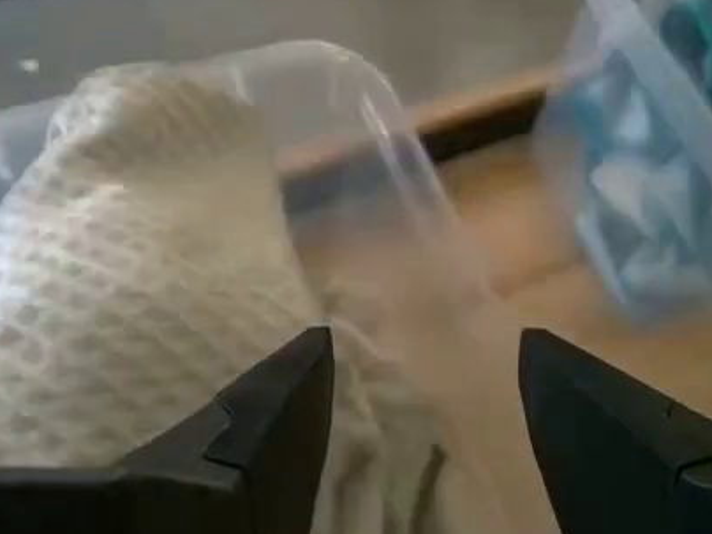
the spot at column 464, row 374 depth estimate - 31.8 cm
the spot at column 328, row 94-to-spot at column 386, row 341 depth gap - 11.1 cm
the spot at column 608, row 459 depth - 7.2 cm
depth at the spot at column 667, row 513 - 6.1 cm
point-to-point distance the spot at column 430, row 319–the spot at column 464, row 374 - 3.6 cm
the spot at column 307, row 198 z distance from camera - 35.2 cm
